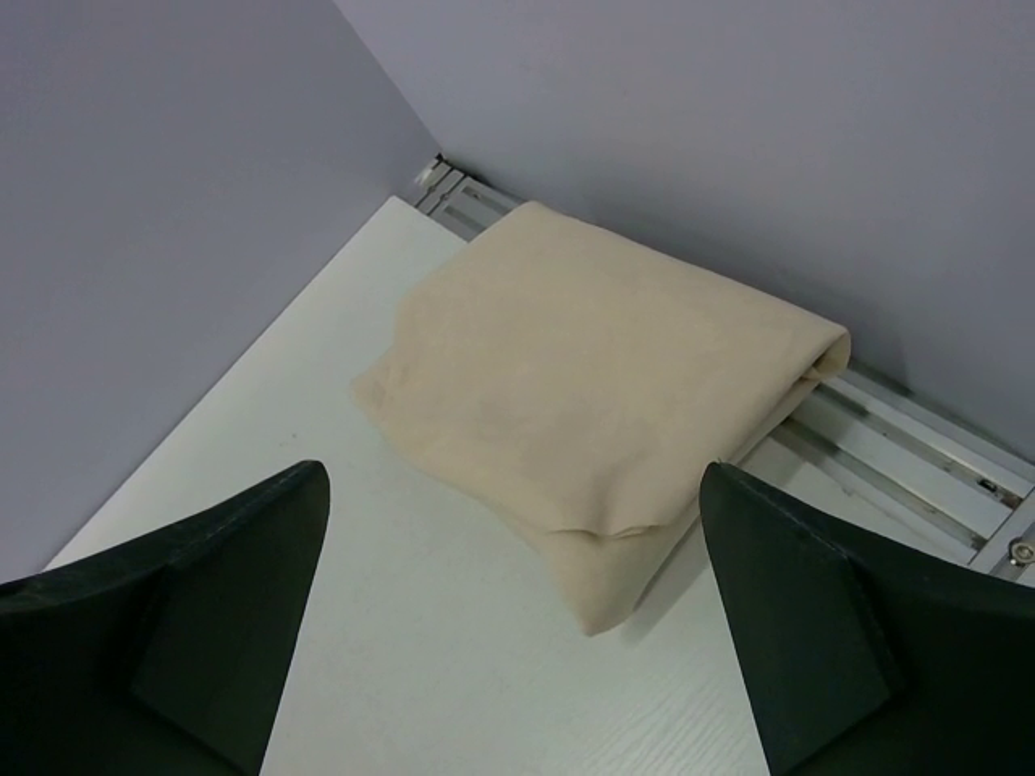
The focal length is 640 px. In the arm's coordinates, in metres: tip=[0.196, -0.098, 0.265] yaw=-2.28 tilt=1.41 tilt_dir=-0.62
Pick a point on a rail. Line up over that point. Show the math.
Rail: pixel (906, 453)
Where the gripper would land: (739, 632)
Gap right in the picture ≈ 0.108 m
Gap up in the picture ≈ 0.090 m
Picture right, in the arm's axes = (cos(yaw), sin(yaw)) = (cos(-2.28), sin(-2.28)) = (-0.651, -0.759)
Picture up, in the arm's axes = (-sin(yaw), cos(yaw)) = (0.759, -0.651)
Move = gap right × picture right + gap up × picture up = 0.108 × (-0.651, -0.759) + 0.090 × (0.759, -0.651) = (-0.002, -0.141) m
Goal = tip + move = (0.196, -0.098) + (-0.002, -0.141) = (0.194, -0.239) m
Length of the move = √((-0.002)² + (-0.141)²) = 0.141 m
Lined up before the move (within 0.02 m)? 0.141 ≥ 0.02, so no
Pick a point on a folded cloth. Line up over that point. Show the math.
Folded cloth: pixel (599, 388)
Where the gripper would land: (739, 632)
Gap right in the picture ≈ -0.050 m
Gap up in the picture ≈ 0.139 m
Picture right, in the arm's axes = (cos(yaw), sin(yaw)) = (cos(-2.28), sin(-2.28)) = (-0.651, -0.759)
Picture up, in the arm's axes = (-sin(yaw), cos(yaw)) = (0.759, -0.651)
Move = gap right × picture right + gap up × picture up = -0.050 × (-0.651, -0.759) + 0.139 × (0.759, -0.651) = (0.138, -0.053) m
Goal = tip + move = (0.196, -0.098) + (0.138, -0.053) = (0.334, -0.151) m
Length of the move = √(0.138² + (-0.053)²) = 0.148 m
Lined up before the move (within 0.02 m)? 0.148 ≥ 0.02, so no
